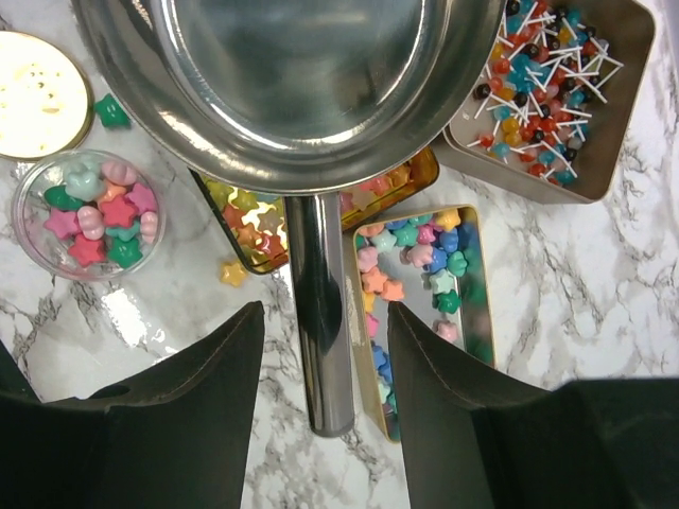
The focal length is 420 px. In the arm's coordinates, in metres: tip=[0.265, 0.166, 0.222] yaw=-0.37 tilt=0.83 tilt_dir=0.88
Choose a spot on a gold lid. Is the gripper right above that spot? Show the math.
Gold lid: pixel (46, 98)
Where the gripper would land: (261, 262)
Gap right in the picture ≈ -0.139 m
Gap up in the picture ≈ 0.117 m
Picture right, in the arm's axes = (cos(yaw), sin(yaw)) = (cos(-0.37), sin(-0.37)) = (0.932, -0.362)
Picture up, in the arm's axes = (-sin(yaw), cos(yaw)) = (0.362, 0.932)
Move = gap right × picture right + gap up × picture up = -0.139 × (0.932, -0.362) + 0.117 × (0.362, 0.932) = (-0.087, 0.159) m
Target = tip + move = (0.265, 0.166) + (-0.087, 0.159) = (0.178, 0.325) m
Distance to move = √((-0.087)² + 0.159²) = 0.181 m
Lined up (within 0.02 m)? 0.181 ≥ 0.02, so no
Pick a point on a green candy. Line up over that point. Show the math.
Green candy: pixel (57, 198)
Where the gripper would land: (261, 262)
Gap right in the picture ≈ -0.134 m
Gap up in the picture ≈ 0.049 m
Picture right, in the arm's axes = (cos(yaw), sin(yaw)) = (cos(-0.37), sin(-0.37)) = (0.932, -0.362)
Picture up, in the arm's axes = (-sin(yaw), cos(yaw)) = (0.362, 0.932)
Move = gap right × picture right + gap up × picture up = -0.134 × (0.932, -0.362) + 0.049 × (0.362, 0.932) = (-0.107, 0.094) m
Target = tip + move = (0.265, 0.166) + (-0.107, 0.094) = (0.158, 0.260) m
Distance to move = √((-0.107)² + 0.094²) = 0.142 m
Lined up before the move (within 0.02 m)? 0.142 ≥ 0.02, so no
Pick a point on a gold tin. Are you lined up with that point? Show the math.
Gold tin: pixel (472, 317)
Where the gripper would land: (261, 262)
Gap right in the picture ≈ 0.198 m
Gap up in the picture ≈ -0.064 m
Picture right, in the arm's axes = (cos(yaw), sin(yaw)) = (cos(-0.37), sin(-0.37)) = (0.932, -0.362)
Picture up, in the arm's axes = (-sin(yaw), cos(yaw)) = (0.362, 0.932)
Move = gap right × picture right + gap up × picture up = 0.198 × (0.932, -0.362) + (-0.064) × (0.362, 0.932) = (0.161, -0.131) m
Target = tip + move = (0.265, 0.166) + (0.161, -0.131) = (0.426, 0.035) m
Distance to move = √(0.161² + (-0.131)²) = 0.208 m
Lined up (within 0.02 m)? 0.208 ≥ 0.02, so no
